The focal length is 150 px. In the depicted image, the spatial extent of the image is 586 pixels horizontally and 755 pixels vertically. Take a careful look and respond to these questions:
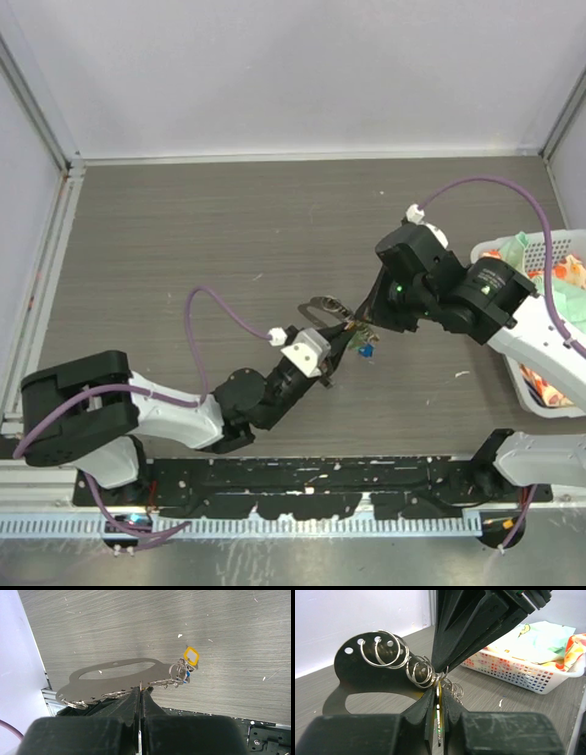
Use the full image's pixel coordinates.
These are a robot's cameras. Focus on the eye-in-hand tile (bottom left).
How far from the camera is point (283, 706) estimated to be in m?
0.285

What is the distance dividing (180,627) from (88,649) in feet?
0.981

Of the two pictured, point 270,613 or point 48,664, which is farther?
point 48,664

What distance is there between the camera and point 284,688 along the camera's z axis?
0.901ft

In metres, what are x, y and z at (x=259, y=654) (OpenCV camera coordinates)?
(0.218, -0.037, 0.275)

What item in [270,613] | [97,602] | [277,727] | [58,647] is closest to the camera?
[270,613]

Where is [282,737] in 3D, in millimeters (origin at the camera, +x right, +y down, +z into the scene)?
(279, 127, 296)

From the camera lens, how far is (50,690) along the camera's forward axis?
67.6cm

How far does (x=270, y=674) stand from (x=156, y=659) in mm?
233

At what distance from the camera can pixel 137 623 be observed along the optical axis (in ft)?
1.207

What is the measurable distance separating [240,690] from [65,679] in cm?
58.6

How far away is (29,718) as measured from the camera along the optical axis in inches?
26.03

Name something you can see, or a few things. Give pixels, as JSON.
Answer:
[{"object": "yellow-headed key", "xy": [191, 656]}]

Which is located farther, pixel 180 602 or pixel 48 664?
pixel 48 664

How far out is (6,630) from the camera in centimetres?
58.3

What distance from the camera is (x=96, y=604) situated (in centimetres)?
40.5

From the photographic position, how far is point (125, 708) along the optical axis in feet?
0.304

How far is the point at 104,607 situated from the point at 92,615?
0.054 m
